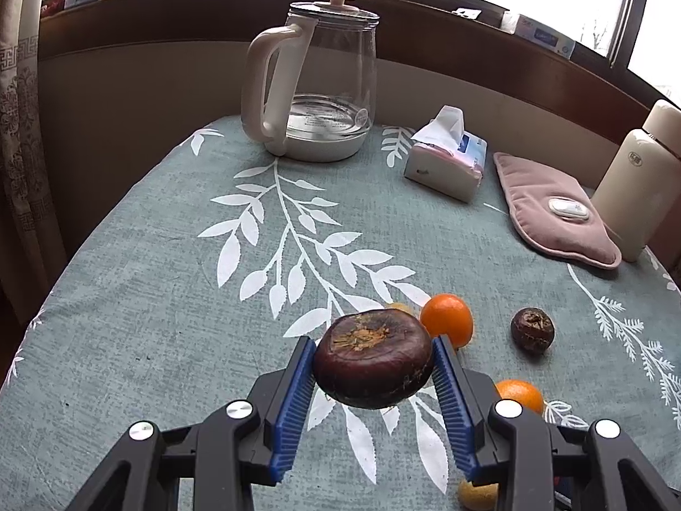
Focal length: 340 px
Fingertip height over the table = 8.1 cm
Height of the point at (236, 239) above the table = 0.0 cm
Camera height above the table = 19.2 cm
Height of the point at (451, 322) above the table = 2.3 cm
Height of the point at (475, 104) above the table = 6.5 cm
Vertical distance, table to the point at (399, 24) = 16.6 cm
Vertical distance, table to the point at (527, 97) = 11.3 cm
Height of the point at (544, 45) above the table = 22.3 cm
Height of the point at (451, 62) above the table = 12.5 cm
